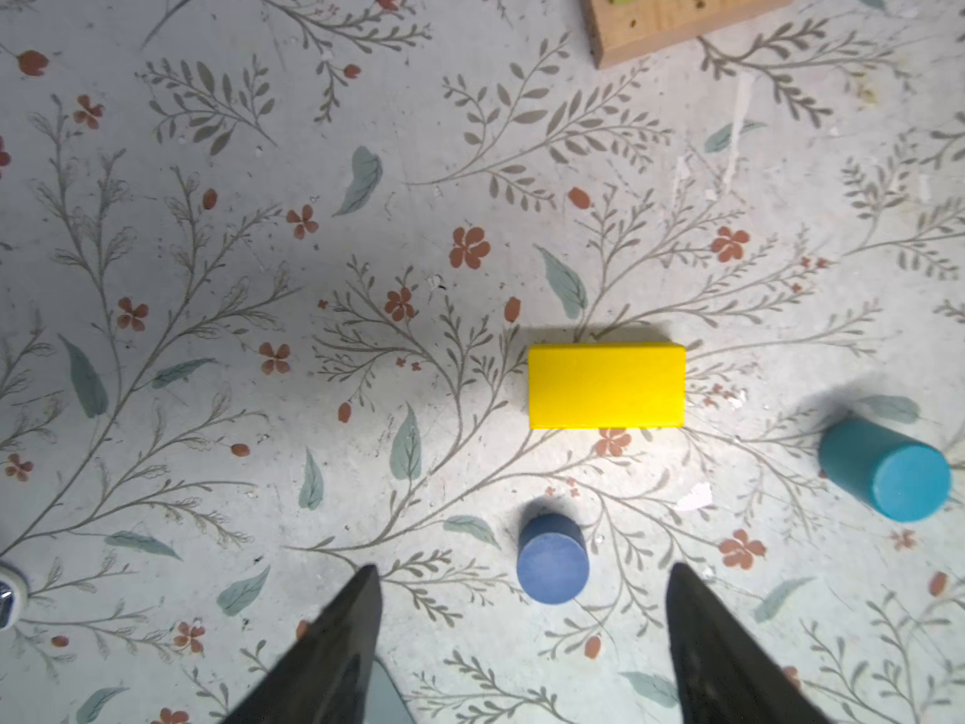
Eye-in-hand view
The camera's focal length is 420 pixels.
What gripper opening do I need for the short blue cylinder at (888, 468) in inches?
1.0 inches
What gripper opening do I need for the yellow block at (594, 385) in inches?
1.2 inches
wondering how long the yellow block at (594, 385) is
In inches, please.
2.3 inches
